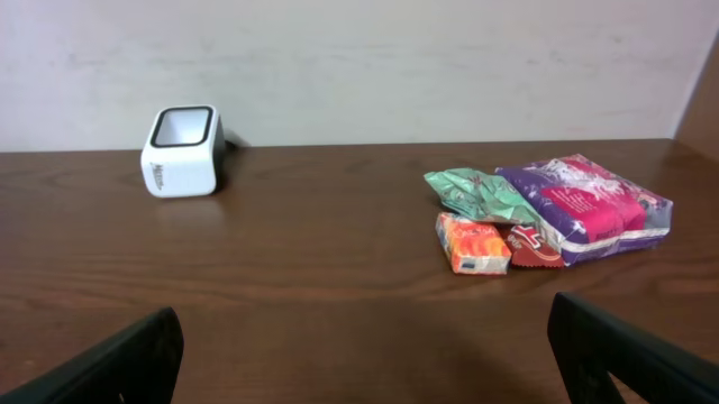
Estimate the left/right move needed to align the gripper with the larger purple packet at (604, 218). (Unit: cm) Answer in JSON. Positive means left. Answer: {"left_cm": -22.7}
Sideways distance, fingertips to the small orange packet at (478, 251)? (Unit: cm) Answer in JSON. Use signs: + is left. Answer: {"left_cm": -11.0}
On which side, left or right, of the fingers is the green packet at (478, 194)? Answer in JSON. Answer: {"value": "right"}
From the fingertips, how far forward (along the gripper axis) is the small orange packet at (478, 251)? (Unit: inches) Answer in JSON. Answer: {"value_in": 8.4}
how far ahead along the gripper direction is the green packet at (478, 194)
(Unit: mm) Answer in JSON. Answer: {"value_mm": 273}
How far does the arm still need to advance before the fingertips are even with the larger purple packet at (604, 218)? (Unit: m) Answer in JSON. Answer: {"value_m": 0.226}
